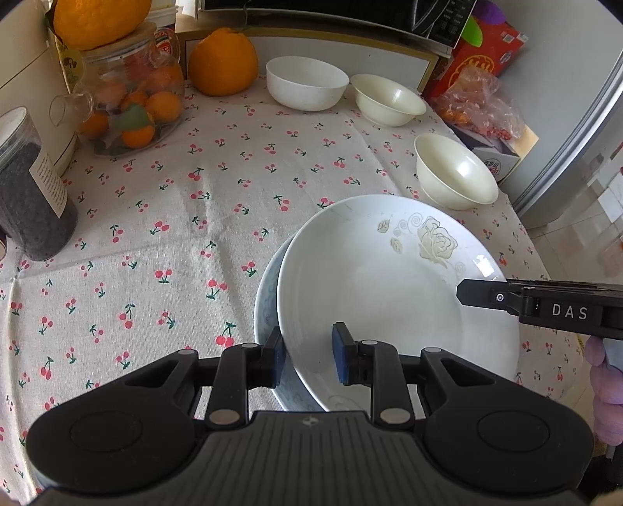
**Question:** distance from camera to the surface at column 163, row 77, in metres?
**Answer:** Approximately 0.235 metres.

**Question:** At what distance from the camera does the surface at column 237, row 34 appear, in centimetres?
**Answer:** The depth is 27.2 centimetres.

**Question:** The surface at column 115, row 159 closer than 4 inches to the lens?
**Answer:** no

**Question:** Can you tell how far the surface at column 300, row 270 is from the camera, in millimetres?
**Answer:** Somewhere near 162 millimetres.

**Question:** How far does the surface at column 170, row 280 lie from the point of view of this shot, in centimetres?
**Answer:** It's about 19.8 centimetres away.

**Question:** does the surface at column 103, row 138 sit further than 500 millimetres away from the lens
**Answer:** no

